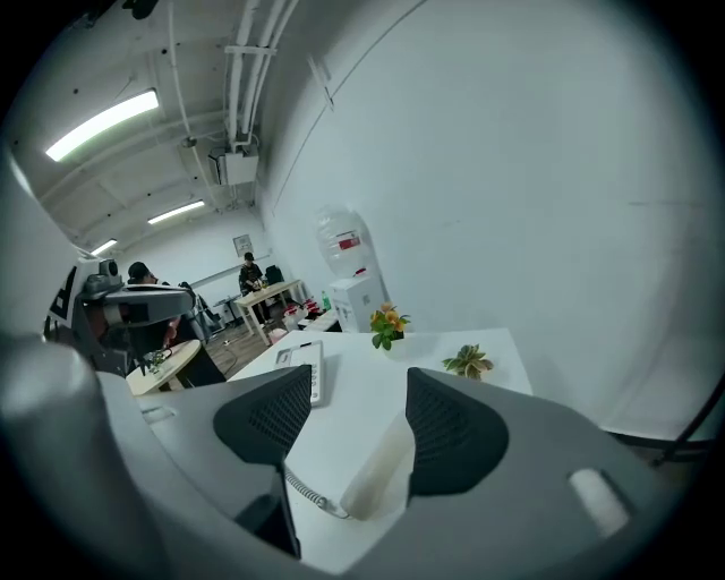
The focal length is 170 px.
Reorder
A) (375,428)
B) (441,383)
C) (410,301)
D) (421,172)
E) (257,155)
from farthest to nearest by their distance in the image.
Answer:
1. (257,155)
2. (410,301)
3. (421,172)
4. (375,428)
5. (441,383)

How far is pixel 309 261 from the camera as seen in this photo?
2.231m

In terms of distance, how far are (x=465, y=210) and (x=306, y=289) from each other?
2738 mm

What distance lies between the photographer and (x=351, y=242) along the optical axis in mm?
1074

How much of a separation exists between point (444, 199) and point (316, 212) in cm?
79.2

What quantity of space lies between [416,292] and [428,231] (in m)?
0.363

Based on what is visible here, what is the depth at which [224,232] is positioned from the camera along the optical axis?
12.467 feet

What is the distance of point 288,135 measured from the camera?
144.8 cm

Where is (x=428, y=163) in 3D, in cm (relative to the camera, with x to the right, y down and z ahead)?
(29.6, -52.5, 61.3)

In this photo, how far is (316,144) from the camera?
3.765 feet

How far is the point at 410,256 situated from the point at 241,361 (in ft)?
8.822

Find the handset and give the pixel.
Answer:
[380, 480]

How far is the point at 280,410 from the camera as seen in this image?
0.213 feet

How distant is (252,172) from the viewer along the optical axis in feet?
7.686

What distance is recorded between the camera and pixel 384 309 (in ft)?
1.488

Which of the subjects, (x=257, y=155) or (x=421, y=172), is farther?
(x=257, y=155)

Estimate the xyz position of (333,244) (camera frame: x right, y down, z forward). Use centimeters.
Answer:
(-16.6, -26.5, 106.0)

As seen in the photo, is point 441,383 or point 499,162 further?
point 499,162
